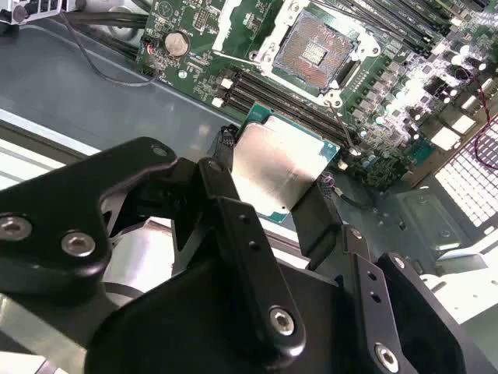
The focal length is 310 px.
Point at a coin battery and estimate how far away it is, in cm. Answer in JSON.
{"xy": [177, 43], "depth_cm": 27.2}
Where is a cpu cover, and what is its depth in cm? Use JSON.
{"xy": [225, 33], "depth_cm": 22.8}
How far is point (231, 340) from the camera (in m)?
0.064
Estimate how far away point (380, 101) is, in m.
0.303
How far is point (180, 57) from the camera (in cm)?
28.3
